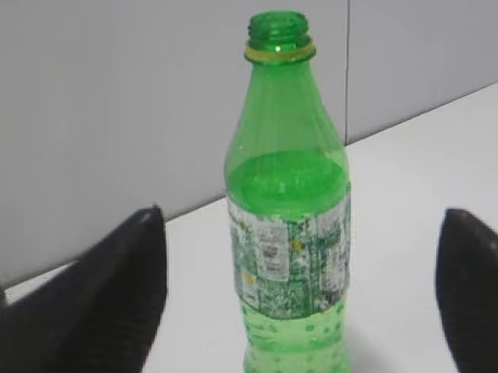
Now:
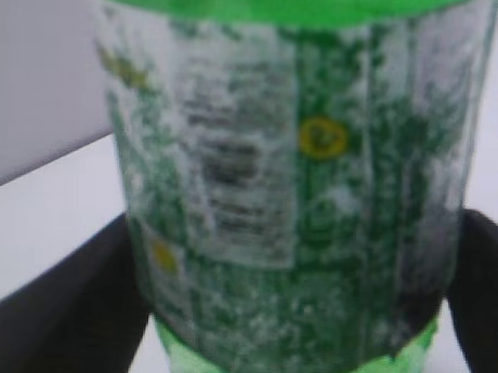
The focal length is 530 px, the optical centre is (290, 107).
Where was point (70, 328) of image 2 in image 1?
on the gripper
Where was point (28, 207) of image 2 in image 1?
[181, 242]
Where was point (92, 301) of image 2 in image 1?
on the gripper
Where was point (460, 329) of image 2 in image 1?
on the gripper
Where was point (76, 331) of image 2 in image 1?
on the gripper
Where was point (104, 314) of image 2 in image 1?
on the gripper
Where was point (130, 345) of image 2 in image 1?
on the gripper
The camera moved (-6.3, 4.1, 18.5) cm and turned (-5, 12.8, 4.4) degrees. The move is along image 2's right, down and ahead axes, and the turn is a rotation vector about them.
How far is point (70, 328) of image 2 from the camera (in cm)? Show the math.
Match in image 1: it moves with the camera, so can't triangulate
Estimated depth ≈ 8.0 cm
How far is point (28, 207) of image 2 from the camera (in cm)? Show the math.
Match in image 1: (181, 242)
Lens distortion: small
Without the rotation = (181, 242) rotated by (5, -12.8, -4.4) degrees = (63, 214)
Shift in x = 63 − 28 = 35 px
Pixels from centre = 63 − 290 = -227 px
Depth = (focal length × move right − pixels from centre × move ahead) / shift = (530 × (-6.3) − (-227) × 18.5) / 35 = (-3339 − (-4199.5)) / 35 = 860.5 / 35 = 24.6 cm
